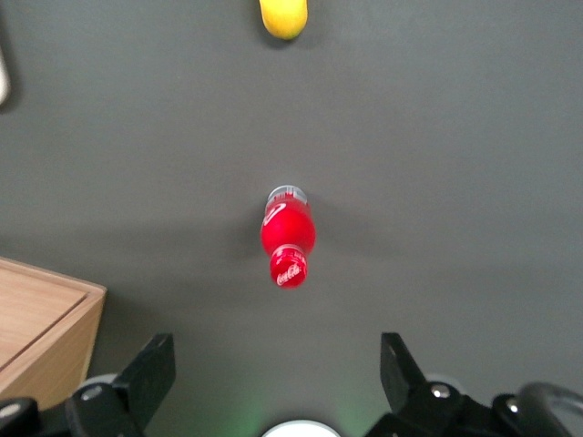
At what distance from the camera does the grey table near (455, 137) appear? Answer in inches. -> approximately 16.4in
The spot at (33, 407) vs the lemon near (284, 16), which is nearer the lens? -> the spot at (33, 407)
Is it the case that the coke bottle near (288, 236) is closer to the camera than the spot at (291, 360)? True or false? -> true
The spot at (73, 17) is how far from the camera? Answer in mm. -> approximately 361mm
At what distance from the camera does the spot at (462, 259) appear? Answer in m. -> approximately 0.460m
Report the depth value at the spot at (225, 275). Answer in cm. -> approximately 44.8cm
